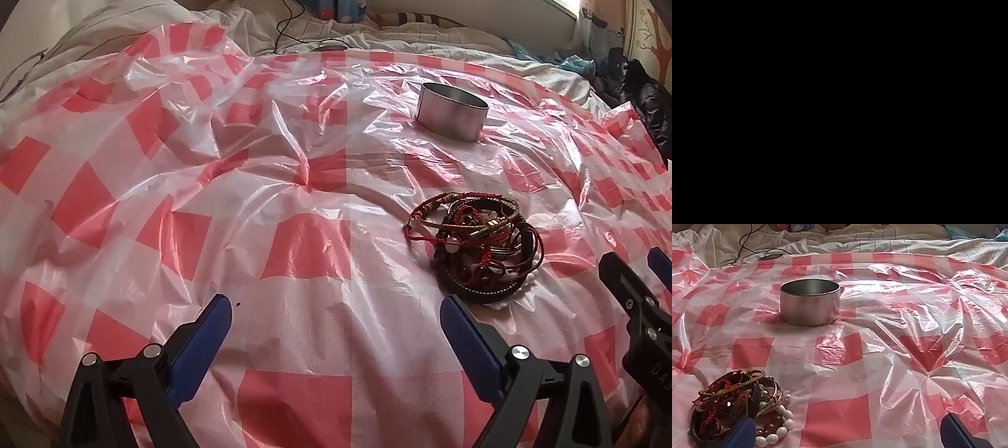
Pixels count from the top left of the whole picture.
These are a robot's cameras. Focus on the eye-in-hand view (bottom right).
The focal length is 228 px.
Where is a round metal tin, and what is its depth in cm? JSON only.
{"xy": [809, 303], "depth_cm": 31.9}
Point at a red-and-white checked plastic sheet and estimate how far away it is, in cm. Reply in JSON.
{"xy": [839, 428], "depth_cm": 17.3}
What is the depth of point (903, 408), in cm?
18.2
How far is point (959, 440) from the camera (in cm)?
8.7
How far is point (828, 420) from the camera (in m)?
0.185
